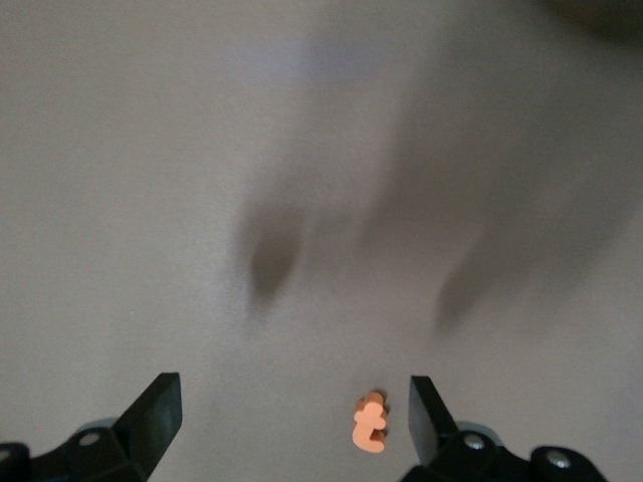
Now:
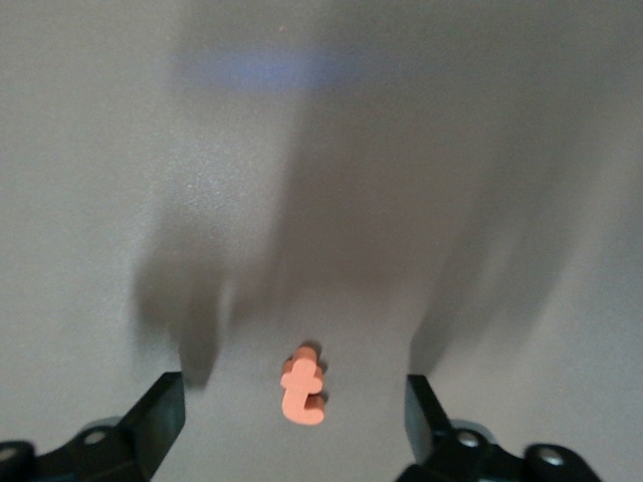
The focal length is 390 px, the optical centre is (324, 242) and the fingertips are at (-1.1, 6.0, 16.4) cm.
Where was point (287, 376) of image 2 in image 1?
[359, 413]
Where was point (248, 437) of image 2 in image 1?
[321, 457]
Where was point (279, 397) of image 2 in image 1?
[351, 428]
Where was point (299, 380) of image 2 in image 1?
[368, 417]
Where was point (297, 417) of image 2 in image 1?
[363, 445]
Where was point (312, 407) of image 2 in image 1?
[375, 439]
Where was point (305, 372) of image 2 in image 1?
[374, 412]
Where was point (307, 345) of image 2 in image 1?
[377, 392]
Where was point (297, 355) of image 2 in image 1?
[369, 399]
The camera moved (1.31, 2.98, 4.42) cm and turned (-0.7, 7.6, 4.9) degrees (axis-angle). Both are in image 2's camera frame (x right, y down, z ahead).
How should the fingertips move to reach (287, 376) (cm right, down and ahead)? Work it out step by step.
In image 1: (359, 413)
Lens distortion: small
With the camera's turn undone = (359, 413) rotated by (0.7, -7.6, -4.9) degrees = (321, 405)
Shift in x = 321 - 287 = 34 px
Pixels from centre = 321 - 324 = -3 px
Depth = (focal length * move right - pixels from centre * move ahead) / shift = (390 * 1.31 - (-3) * 4.42) / 34 = (510.9 - (-13.26)) / 34 = 524.16 / 34 = 15.4 cm
Right of the camera = (x - centre x) * depth / focal length = (287 - 324) * 15.4 / 390 = -1.5 cm
Down from the camera = (y - centre y) * depth / focal length = (376 - 242) * 15.4 / 390 = 5.3 cm
From the fingertips = (right, down, depth) - fingertips = (-1.5, 5.3, 15.4) - (-1.1, 6.0, 16.4) = (-0.4, -0.7, -1.0) cm
Between the fingers? yes
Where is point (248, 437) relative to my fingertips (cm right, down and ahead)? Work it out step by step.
In image 1: (321, 457)
Lens distortion: small
With the camera's turn undone = (321, 457) rotated by (0.7, -7.6, -4.9) degrees = (287, 454)
Shift in x = 287 - 248 = 39 px
Pixels from centre = 287 - 324 = -37 px
Depth = (focal length * move right - pixels from centre * move ahead) / shift = (390 * 1.31 - (-37) * 4.42) / 39 = (510.9 - (-163.54)) / 39 = 674.44 / 39 = 17.3 cm
Right of the camera = (x - centre x) * depth / focal length = (248 - 324) * 17.3 / 390 = -3.4 cm
Down from the camera = (y - centre y) * depth / focal length = (437 - 242) * 17.3 / 390 = 8.7 cm
From the fingertips = (right, down, depth) - fingertips = (-3.4, 8.7, 17.3) - (-1.1, 6.0, 16.4) = (-2.3, 2.7, 0.9) cm
Between the fingers? no
